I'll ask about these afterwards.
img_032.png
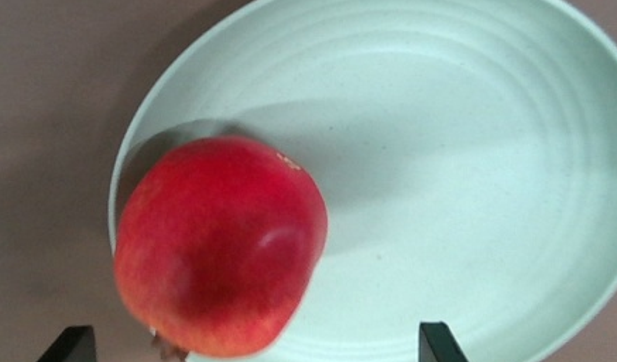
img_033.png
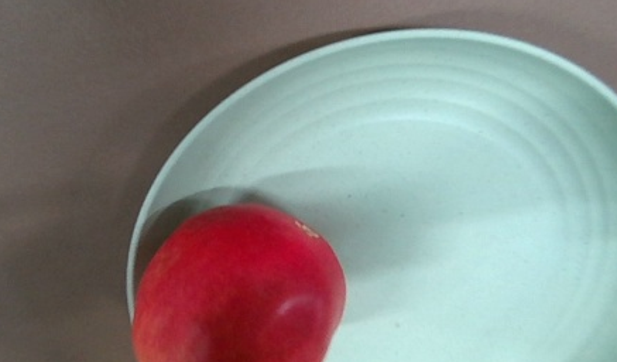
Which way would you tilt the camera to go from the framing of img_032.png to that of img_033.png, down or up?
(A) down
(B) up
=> B
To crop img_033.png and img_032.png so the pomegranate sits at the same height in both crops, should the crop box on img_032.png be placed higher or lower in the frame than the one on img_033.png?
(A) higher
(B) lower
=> A
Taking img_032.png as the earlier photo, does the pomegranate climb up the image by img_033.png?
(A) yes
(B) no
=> B
